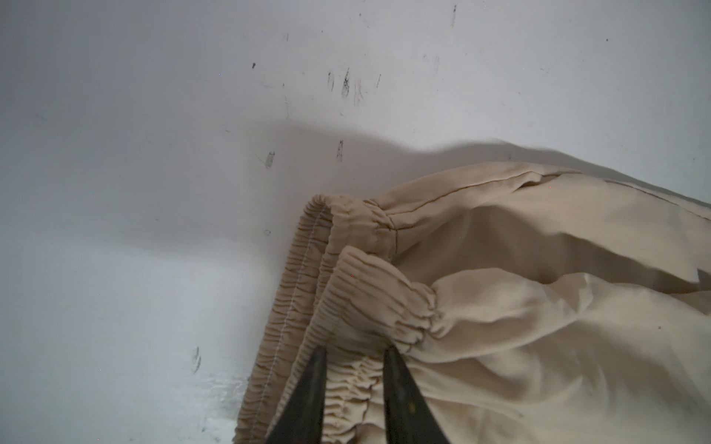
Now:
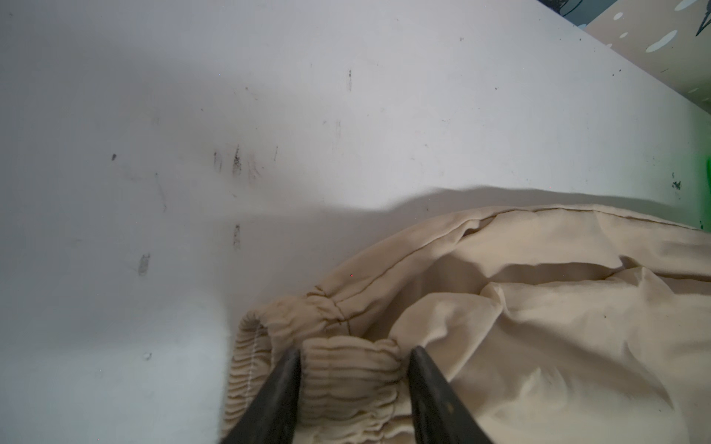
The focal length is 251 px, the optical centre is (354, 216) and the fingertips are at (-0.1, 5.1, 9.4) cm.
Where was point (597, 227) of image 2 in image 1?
[675, 222]
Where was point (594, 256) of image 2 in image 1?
[667, 259]
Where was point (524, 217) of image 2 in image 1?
[592, 182]
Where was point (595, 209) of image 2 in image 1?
[675, 203]
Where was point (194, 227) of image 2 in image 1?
[308, 136]
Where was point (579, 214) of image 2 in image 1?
[656, 200]
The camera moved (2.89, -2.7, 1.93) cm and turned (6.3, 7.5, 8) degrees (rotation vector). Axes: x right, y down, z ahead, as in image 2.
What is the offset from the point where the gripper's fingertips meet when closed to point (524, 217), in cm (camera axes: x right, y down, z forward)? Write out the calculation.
In image 1: (592, 182)
Lens distortion: small
With the camera's turn undone = (592, 182) rotated by (-6.3, -7.5, -8) degrees = (529, 185)
Disparity in y = 185 - 217 = -32 px
Pixels from centre = 185 - 216 = -31 px
Depth = (focal length * move down - pixels from centre * move ahead) / disparity = (251 * (-2.7) - (-31) * 1.93) / (-32) = (-677.7 - (-59.83)) / (-32) = -617.87 / (-32) = 19.3 cm
Right of the camera = (x - centre x) * depth / focal length = (524 - 354) * 19.3 / 251 = 13.1 cm
Down from the camera = (y - centre y) * depth / focal length = (217 - 216) * 19.3 / 251 = 0.1 cm
Offset = (right, down, depth) - fingertips = (13.1, 0.1, 19.3) - (-0.1, 5.1, 9.4) = (13.2, -5.0, 9.9) cm
Between the fingers? no
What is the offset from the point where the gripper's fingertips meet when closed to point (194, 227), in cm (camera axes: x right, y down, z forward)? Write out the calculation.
In image 1: (308, 136)
Lens distortion: small
With the camera's turn undone = (308, 136) rotated by (-6.3, -7.5, -8) degrees = (266, 173)
Disparity in x = 266 - 194 = 72 px
Pixels from centre = 266 - 354 = -88 px
Depth = (focal length * move right - pixels from centre * move ahead) / disparity = (251 * 2.89 - (-88) * 1.93) / 72 = (725.39 - (-169.84)) / 72 = 895.23 / 72 = 12.4 cm
Right of the camera = (x - centre x) * depth / focal length = (194 - 354) * 12.4 / 251 = -7.9 cm
Down from the camera = (y - centre y) * depth / focal length = (227 - 216) * 12.4 / 251 = 0.5 cm
Offset = (right, down, depth) - fingertips = (-7.9, 0.5, 12.4) - (-0.1, 5.1, 9.4) = (-7.8, -4.6, 3.0) cm
Between the fingers? no
